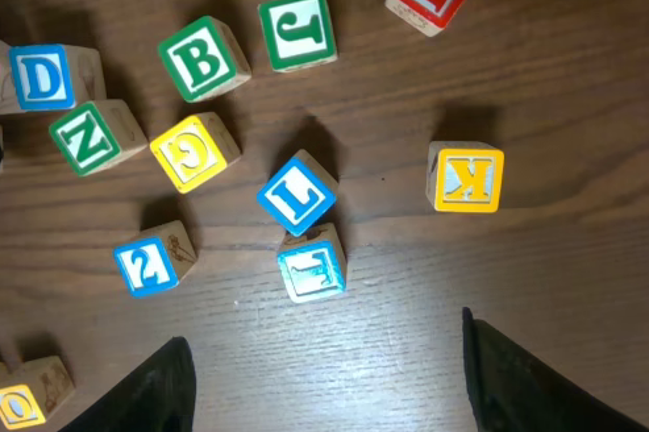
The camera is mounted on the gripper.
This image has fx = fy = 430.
Trimming the picture strip by strip from its top, does the yellow block near (195,149) survive longer than the blue block near (149,273)?
no
Suppose the image is cut down the middle and the two halves trade places. Would the blue block near (149,273) then sit in the left-hand half?
no
If a rail moved the gripper sideways until it reached the blue block near (149,273), would it carry the gripper right or left in the camera image?
left
Which way should the camera pan to bring the yellow block near (195,149) to the middle of the frame: right or left?
left
Suppose a sheet of paper hides the photo's left half. Would most of the yellow block near (195,149) be hidden?
yes
